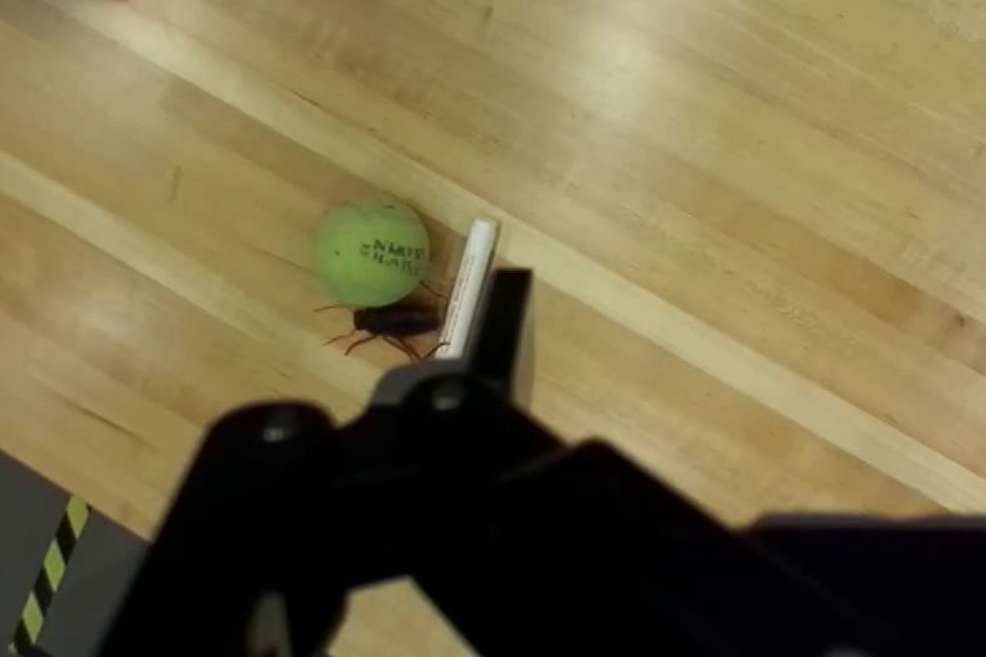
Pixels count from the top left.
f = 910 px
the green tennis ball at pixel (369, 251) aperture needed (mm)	62
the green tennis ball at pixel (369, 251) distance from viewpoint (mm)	496
